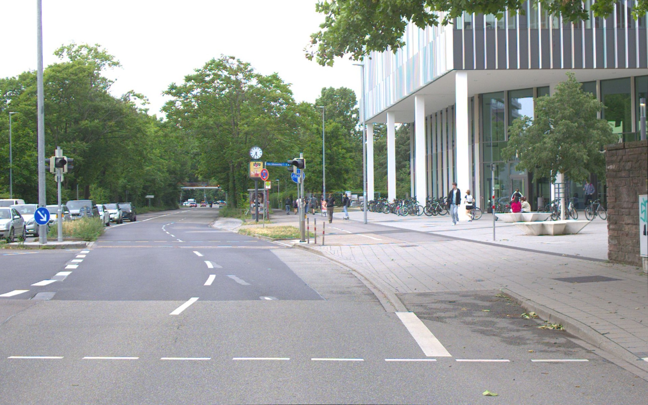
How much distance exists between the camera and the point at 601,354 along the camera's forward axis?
11647mm

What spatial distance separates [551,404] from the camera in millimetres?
8619

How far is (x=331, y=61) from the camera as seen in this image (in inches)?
748

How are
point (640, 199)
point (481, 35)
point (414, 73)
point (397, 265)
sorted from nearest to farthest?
point (640, 199)
point (397, 265)
point (481, 35)
point (414, 73)

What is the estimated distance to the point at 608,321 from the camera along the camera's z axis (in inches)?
537

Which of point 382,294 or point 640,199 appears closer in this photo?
point 382,294

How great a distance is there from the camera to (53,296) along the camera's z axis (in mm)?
18197

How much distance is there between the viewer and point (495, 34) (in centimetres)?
6218

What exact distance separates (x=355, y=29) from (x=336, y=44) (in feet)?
2.70

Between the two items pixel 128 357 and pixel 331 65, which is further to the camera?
pixel 331 65

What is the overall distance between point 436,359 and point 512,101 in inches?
2569

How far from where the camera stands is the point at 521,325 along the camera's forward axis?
1434 cm

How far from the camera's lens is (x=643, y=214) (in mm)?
21671

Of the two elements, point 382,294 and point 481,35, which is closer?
point 382,294

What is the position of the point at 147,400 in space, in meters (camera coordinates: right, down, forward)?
(-1.33, 1.52, 8.78)

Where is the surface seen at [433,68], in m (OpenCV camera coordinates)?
(6.79, -7.83, 70.35)

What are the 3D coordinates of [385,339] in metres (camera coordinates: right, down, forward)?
(0.70, 1.54, 12.75)

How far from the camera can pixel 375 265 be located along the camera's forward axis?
88.2ft

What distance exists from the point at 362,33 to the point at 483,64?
44982mm

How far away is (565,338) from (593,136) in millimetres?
34357

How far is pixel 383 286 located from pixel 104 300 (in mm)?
5516

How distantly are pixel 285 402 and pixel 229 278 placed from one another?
46.9 ft

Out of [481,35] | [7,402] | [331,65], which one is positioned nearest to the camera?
[7,402]
